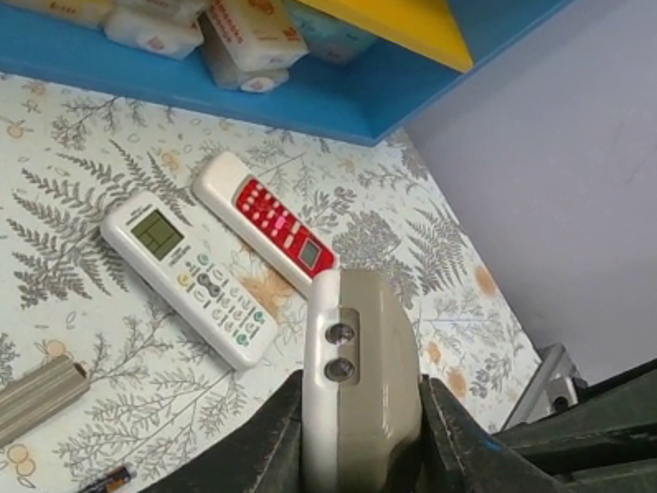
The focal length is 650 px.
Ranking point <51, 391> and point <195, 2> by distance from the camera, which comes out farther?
point <195, 2>
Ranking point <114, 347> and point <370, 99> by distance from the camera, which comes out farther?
point <370, 99>
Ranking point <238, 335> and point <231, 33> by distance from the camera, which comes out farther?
point <231, 33>
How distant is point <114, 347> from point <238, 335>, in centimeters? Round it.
8
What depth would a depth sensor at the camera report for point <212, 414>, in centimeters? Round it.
41
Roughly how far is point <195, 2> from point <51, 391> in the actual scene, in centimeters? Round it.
29
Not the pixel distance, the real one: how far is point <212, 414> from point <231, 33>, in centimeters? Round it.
29
